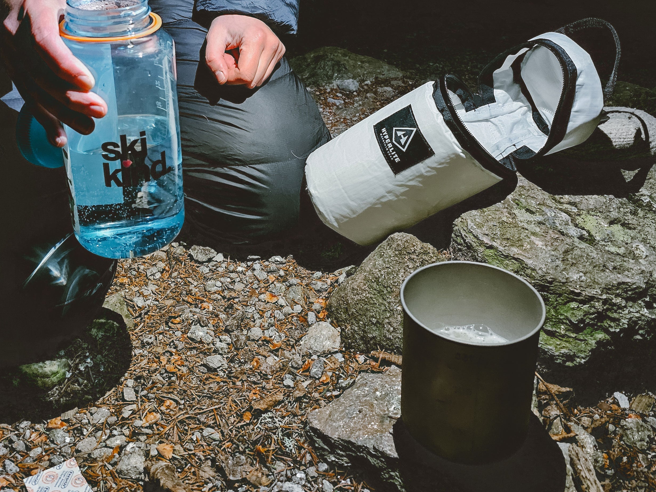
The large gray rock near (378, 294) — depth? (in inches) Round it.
It's 29in away.
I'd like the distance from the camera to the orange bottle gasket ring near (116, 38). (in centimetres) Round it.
Depth: 56cm.
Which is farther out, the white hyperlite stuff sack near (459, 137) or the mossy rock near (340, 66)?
The mossy rock, I'd say.
